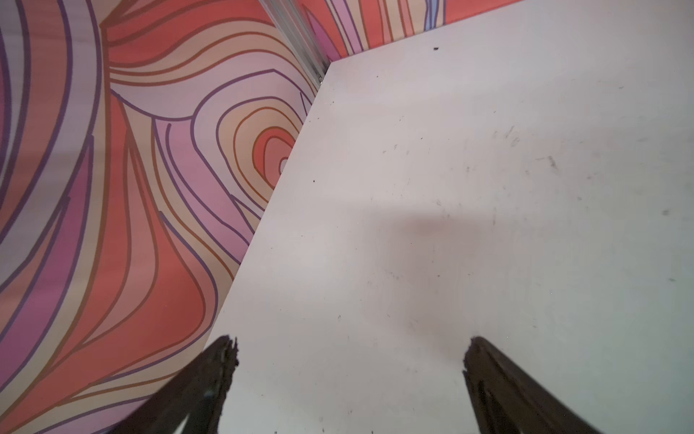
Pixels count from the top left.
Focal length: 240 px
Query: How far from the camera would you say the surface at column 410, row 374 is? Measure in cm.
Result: It's 17.2 centimeters away.
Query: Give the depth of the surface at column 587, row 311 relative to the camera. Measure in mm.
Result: The surface at column 587, row 311 sits about 143 millimeters away.
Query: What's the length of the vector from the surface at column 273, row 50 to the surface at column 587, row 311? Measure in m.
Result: Just about 0.463 meters.
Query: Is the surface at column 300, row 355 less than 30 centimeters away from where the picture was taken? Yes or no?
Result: yes
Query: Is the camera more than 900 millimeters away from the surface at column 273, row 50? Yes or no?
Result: no
